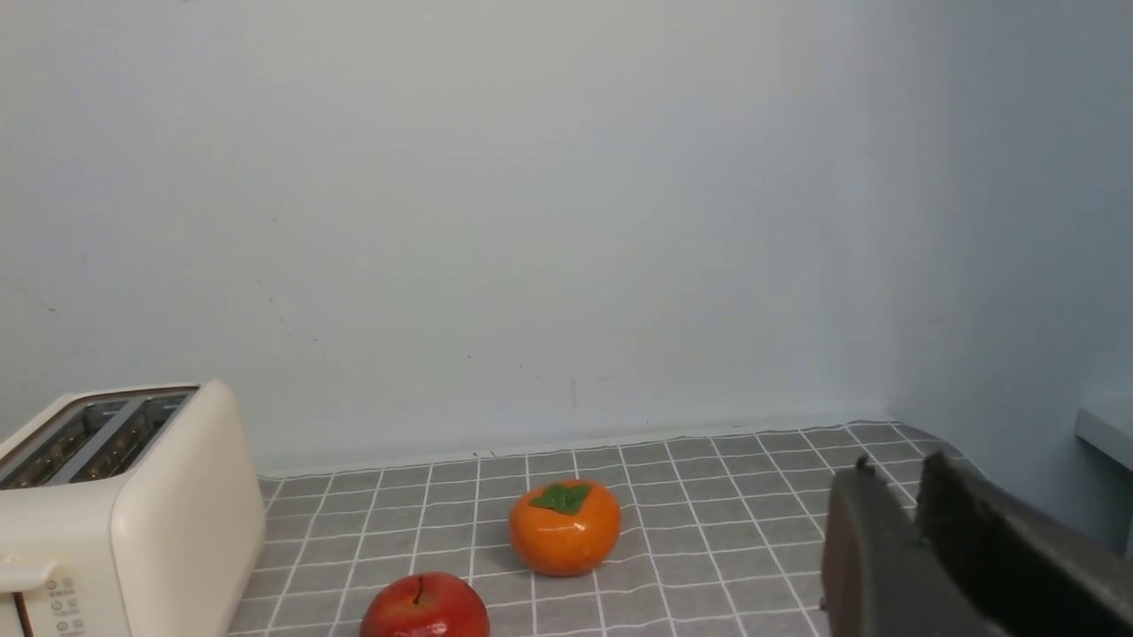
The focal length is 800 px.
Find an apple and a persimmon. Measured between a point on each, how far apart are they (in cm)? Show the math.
Apple: at (425, 607), depth ≈ 49.2 cm
Persimmon: at (566, 526), depth ≈ 59.2 cm
Gap in the image plane ≈ 8.7 cm
Depth gap = 59.2 − 49.2 = 10.0 cm
Total distance = √(gap in the image plane² + depth gap²) = √(8.7² + 10.0²) = 13.3 cm
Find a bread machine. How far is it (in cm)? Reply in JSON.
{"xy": [125, 504], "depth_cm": 43.5}
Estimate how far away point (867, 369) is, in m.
0.826
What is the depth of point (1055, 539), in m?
0.090
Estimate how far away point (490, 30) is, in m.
0.685
